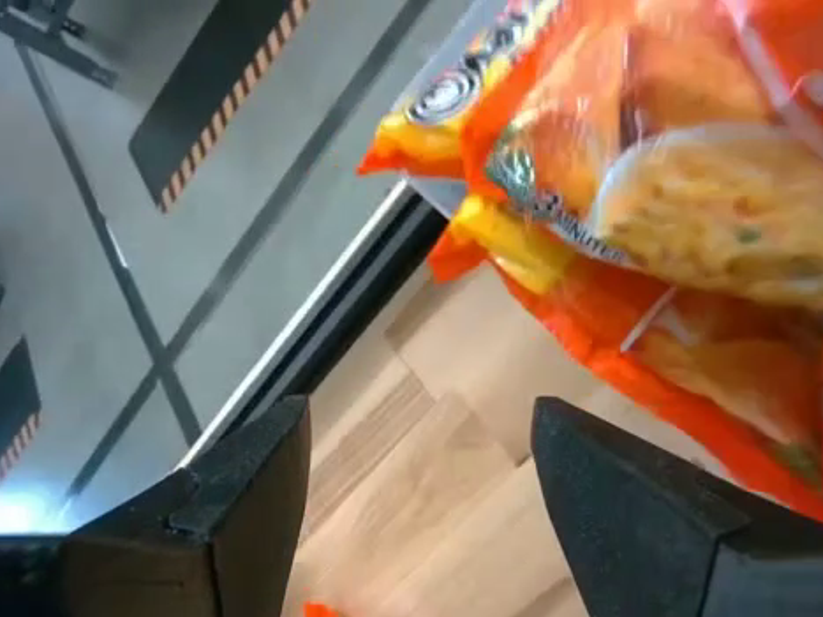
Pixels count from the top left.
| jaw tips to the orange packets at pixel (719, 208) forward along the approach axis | 0.6 centimeters. |
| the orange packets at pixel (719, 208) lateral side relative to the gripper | Right. |
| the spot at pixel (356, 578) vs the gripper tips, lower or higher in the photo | Lower. |
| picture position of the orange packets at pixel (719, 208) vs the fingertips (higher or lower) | Higher. |
